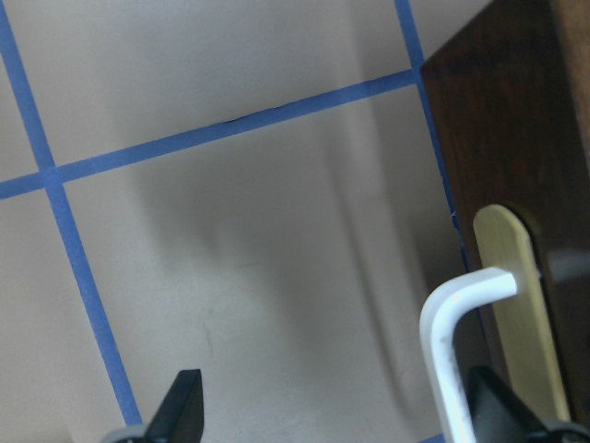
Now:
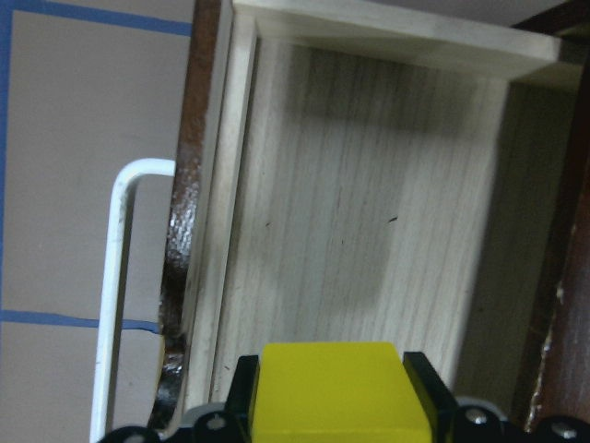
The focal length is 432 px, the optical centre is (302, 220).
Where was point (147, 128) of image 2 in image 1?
[264, 251]
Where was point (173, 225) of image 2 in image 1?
moved
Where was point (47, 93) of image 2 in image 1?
[144, 262]
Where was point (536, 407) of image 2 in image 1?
out of view
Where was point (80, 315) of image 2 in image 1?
out of view
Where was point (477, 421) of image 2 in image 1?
on the gripper
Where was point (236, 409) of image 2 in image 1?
on the gripper
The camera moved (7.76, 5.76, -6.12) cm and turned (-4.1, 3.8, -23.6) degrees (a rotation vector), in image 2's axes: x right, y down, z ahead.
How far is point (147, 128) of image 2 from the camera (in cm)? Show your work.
Match in image 1: (264, 251)
Lens distortion: small
With the camera's turn undone = (264, 251) rotated by (4.1, -3.8, 23.6) degrees = (233, 197)
Disparity in x = 233 - 147 = 86 px
Pixels from centre = 233 - 302 = -69 px
Depth = (focal length * move right - pixels from centre * move ahead) / disparity = (432 * 7.76 - (-69) * (-6.12)) / 86 = (3352.32 - 422.28) / 86 = 2930.04 / 86 = 34.1 cm
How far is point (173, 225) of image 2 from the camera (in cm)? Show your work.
Match in image 1: it moved, so can't triangulate
Depth: about 16.2 cm
